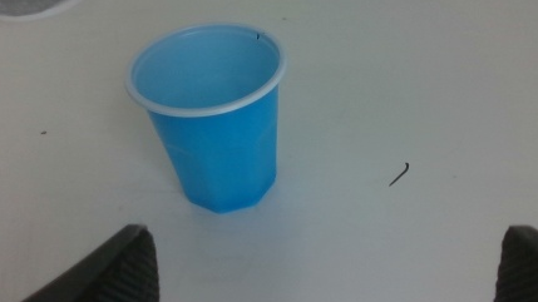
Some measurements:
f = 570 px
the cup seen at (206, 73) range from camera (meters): 0.295
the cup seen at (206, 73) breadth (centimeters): 6.1
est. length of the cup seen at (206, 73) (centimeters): 9.3
